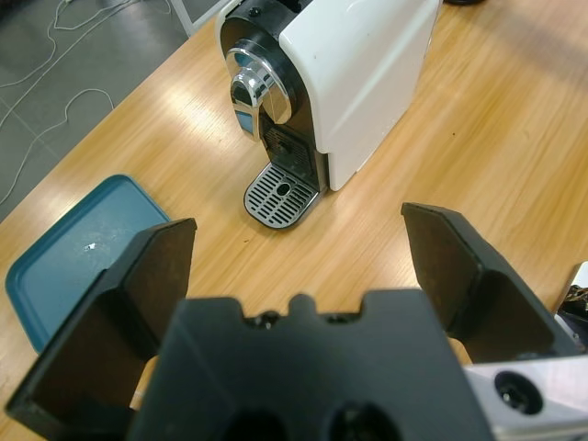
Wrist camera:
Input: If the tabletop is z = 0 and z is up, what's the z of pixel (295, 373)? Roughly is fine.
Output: 29cm
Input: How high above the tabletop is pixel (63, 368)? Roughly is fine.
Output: 28cm
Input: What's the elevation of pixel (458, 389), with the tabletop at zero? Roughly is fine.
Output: 28cm
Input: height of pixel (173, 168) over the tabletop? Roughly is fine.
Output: 0cm
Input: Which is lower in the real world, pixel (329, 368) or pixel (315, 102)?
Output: pixel (315, 102)
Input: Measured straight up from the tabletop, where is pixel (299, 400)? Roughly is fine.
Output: 29cm
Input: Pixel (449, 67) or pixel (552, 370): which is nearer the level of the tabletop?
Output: pixel (449, 67)
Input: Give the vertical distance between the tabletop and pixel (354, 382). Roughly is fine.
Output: 29cm
